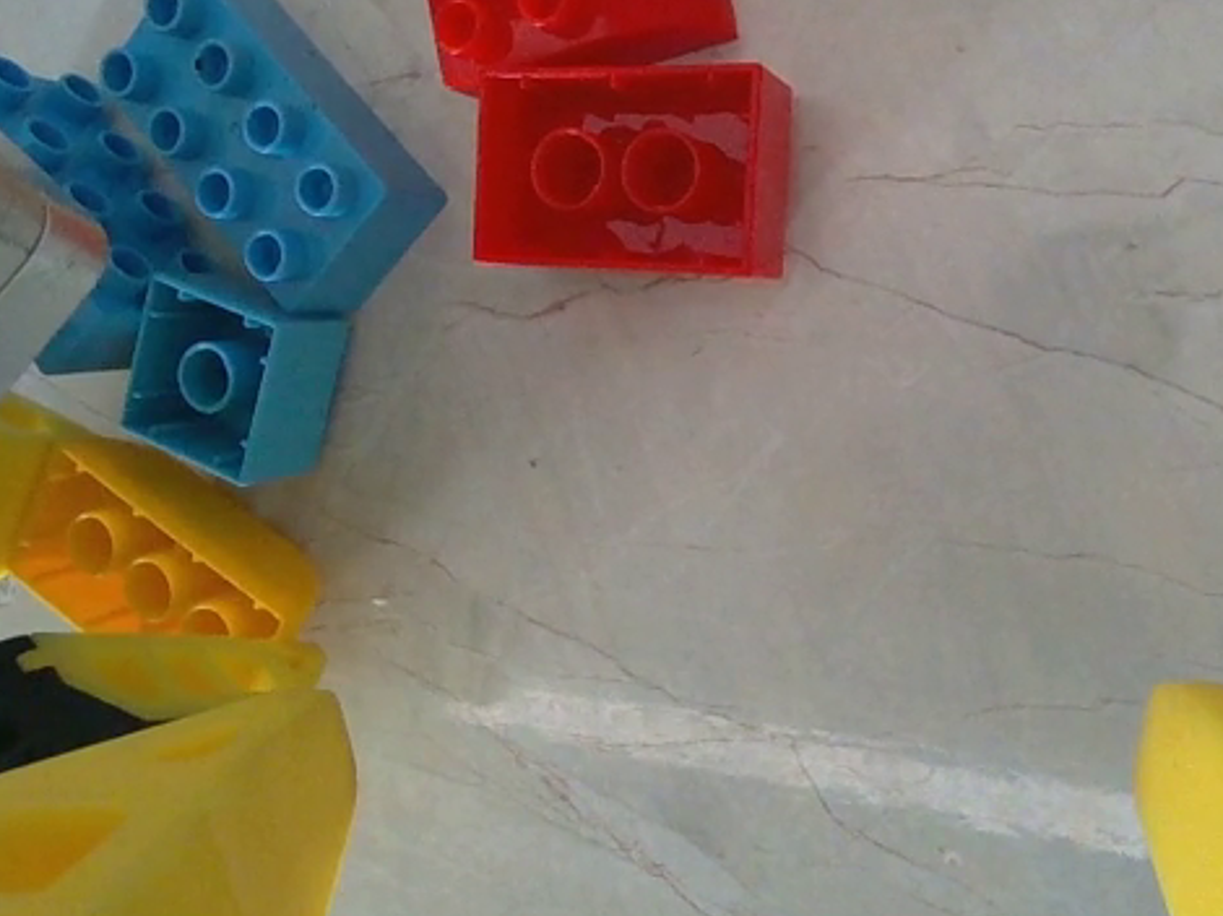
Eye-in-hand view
### With x increasing rightward, is the step dx from the image centre to the small blue lego at (230, 376) positive?
No.

### Would a gripper starting at the left edge of the image have more or less risk of hitting the long blue lego at (282, 154) than one at the right edge?
More.

### If a printer prints this photo starting from its top edge, which of the long blue lego at (282, 154) or the small blue lego at (230, 376) gets printed first?
The long blue lego.

